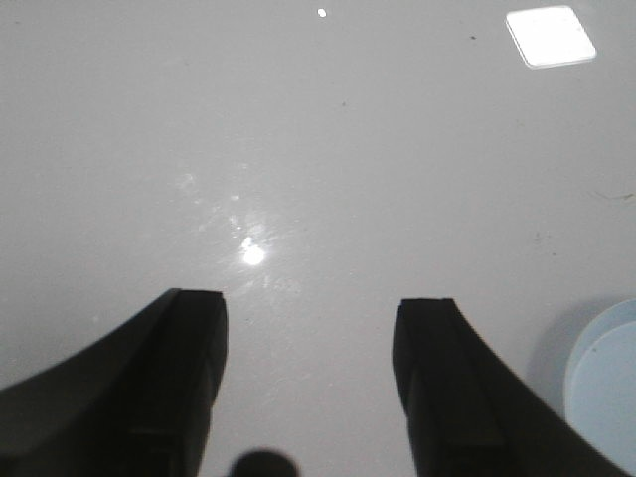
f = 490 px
**Which has the larger distance to the camera, pixel <79, 298> or pixel <141, 334>? Format: JSON**
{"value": "pixel <79, 298>"}

**Given pixel <181, 190> and pixel <495, 406>, return the one closer to the camera. Format: JSON**
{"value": "pixel <495, 406>"}

**distance from camera to pixel <461, 374>? Report lengths in centimetres. Format: JSON**
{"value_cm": 8.7}

